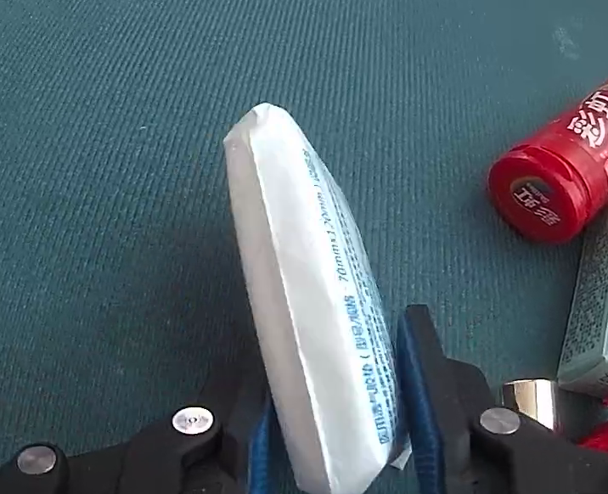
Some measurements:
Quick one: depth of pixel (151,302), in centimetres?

13.1 centimetres

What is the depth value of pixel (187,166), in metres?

0.150 metres

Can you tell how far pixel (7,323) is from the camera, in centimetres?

12.0 centimetres

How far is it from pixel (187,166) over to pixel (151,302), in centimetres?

4.3 centimetres

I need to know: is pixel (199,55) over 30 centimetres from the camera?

Nope

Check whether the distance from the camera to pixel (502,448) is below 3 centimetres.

Nope

